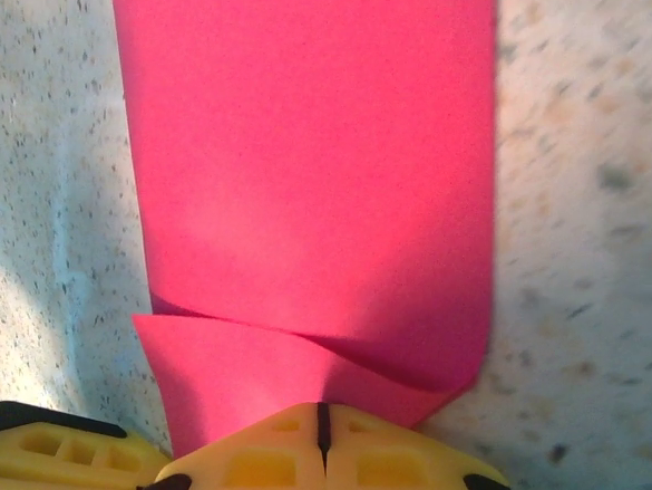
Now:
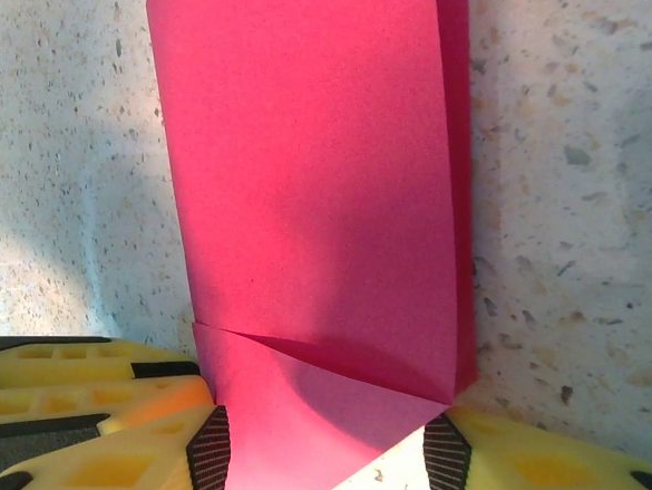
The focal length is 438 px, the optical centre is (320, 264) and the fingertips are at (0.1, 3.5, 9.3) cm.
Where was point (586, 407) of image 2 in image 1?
[580, 473]
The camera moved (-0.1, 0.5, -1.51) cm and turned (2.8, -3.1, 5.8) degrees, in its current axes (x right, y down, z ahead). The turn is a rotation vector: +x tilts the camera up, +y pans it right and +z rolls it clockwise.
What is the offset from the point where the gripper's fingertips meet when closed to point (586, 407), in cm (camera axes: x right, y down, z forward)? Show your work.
Same point in image 1: (580, 473)
Lens distortion: small
Corrected for the turn = (580, 473) rotated by (-2.8, 3.1, -5.8) degrees = (642, 478)
Shift in y = 478 − 407 = 71 px
Pixels from centre = 478 − 264 = 214 px
Depth = (focal length × move down − pixels from centre × move ahead) / shift = (438 × 0.5 − 214 × (-1.51)) / 71 = (219 − (-323.14)) / 71 = 542.14 / 71 = 7.6 cm
Right of the camera = (x − centre x) × depth / focal length = (586 − 320) × 7.6 / 438 = 4.6 cm
Down from the camera = (y − centre y) × depth / focal length = (407 − 264) × 7.6 / 438 = 2.5 cm
From the fingertips = (right, down, depth) − fingertips = (4.6, 2.5, 7.6) − (0.1, 3.5, 9.3) = (4.5, -1.0, -1.7) cm
If I closed now, would that point be between the fingertips? maybe
